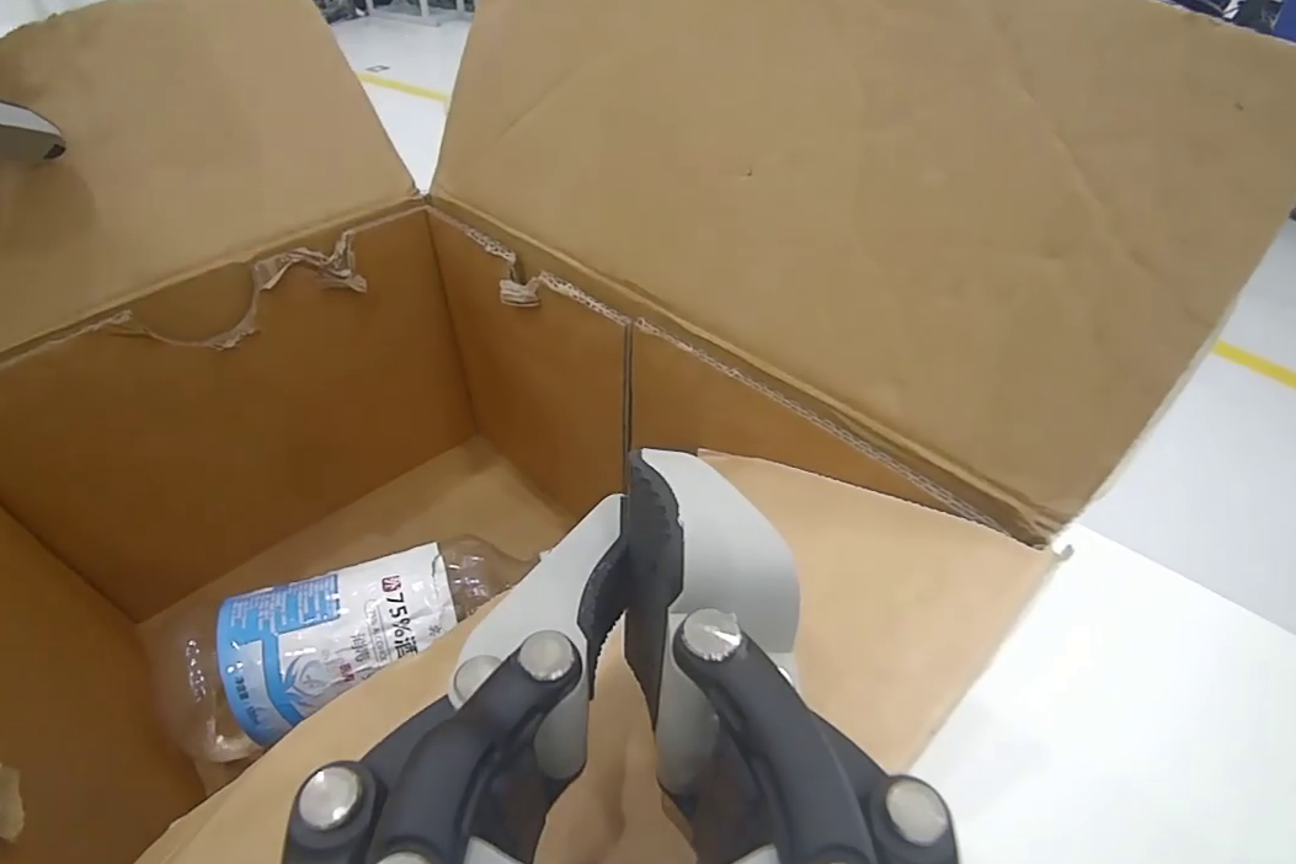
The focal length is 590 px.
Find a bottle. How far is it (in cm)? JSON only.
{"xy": [245, 670], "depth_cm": 23.7}
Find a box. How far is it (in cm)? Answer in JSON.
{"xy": [912, 232], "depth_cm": 15.9}
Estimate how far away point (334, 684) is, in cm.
24.1
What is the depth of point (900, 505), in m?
0.161
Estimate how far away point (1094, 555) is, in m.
0.333
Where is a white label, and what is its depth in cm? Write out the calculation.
Location: (299, 643)
Endpoints: (222, 678), (455, 615)
Size in the image = sqrt((455 - 222)^2 + (678 - 615)^2) = 241 px
Actual size: about 9.5 cm
Depth = focal length * actual size / size in the image = 590 * 9.5 / 241 = 23.3 cm
